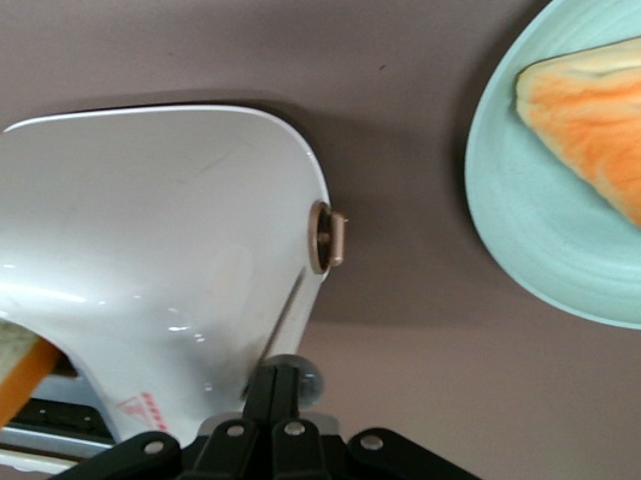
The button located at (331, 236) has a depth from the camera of two hundred forty-six millimetres.
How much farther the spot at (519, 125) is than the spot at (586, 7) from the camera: thirty-eight millimetres.
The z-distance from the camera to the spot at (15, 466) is two hundred nineteen millimetres.
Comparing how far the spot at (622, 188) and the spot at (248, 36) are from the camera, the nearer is the spot at (622, 188).
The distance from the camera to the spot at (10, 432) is two hundred twelve millimetres.
